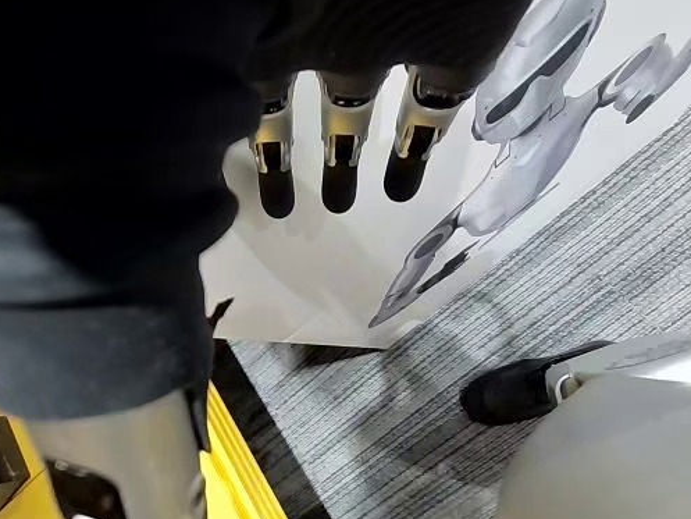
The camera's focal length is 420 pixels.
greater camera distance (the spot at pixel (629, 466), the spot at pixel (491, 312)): the spot at pixel (491, 312)
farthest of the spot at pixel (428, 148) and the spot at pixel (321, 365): the spot at pixel (321, 365)
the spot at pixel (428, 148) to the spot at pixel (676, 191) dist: 0.548 meters
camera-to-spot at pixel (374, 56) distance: 0.065 meters
